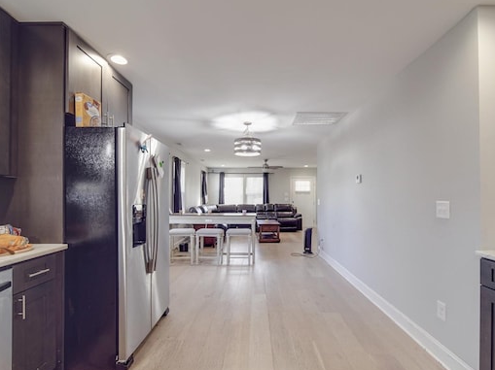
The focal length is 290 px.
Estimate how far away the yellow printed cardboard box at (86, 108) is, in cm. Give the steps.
Edges: (83, 93), (83, 127)
Actual size: about 25.1 cm
Size in pixels = 127 - 93 = 34 px
Distance = focal length * actual size / size in pixels = 290 * 25.1 / 34 = 214.1 cm
